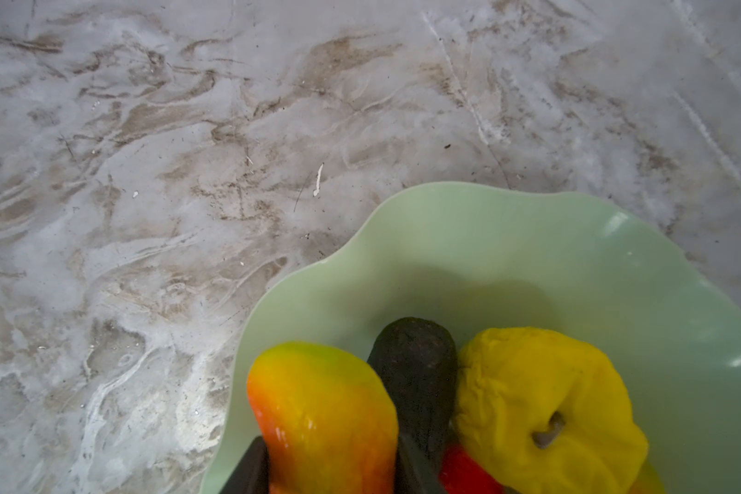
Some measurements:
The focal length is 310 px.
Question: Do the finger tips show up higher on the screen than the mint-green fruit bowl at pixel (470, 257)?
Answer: No.

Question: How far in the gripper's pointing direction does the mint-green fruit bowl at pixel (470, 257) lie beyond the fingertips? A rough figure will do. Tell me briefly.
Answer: Looks like 67 mm.

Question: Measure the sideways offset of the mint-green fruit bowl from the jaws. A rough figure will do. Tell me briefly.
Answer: 64 mm right, more or less.

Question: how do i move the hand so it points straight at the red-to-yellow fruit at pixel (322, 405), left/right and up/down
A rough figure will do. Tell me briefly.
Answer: You'd go 2 mm left and 23 mm up.

